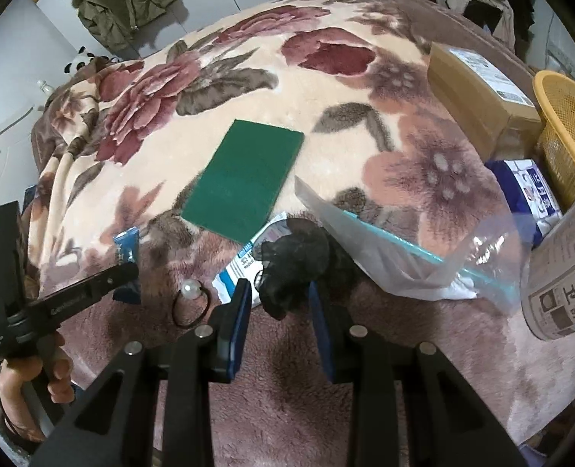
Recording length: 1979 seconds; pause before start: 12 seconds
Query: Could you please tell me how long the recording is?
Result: 1979 seconds
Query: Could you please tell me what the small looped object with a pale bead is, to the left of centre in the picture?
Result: A black hair tie
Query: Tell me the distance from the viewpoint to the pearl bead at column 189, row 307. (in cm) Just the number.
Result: 23
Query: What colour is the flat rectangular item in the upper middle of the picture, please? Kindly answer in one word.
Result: Green
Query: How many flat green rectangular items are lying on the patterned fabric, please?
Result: One
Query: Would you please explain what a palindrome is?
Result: A palindrome is a word or phrase that reads the same forwards and backwards.
